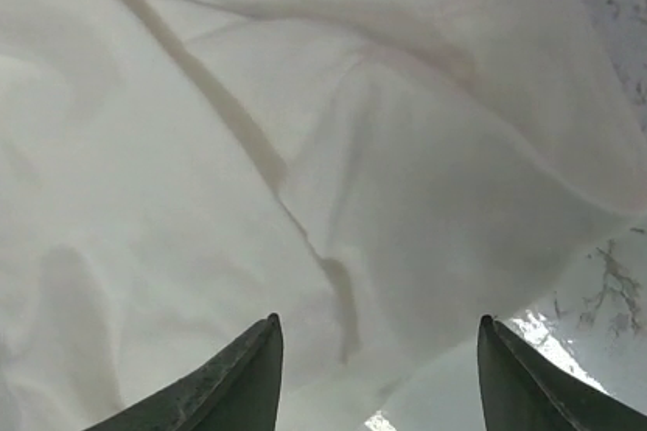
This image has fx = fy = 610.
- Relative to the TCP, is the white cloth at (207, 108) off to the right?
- no
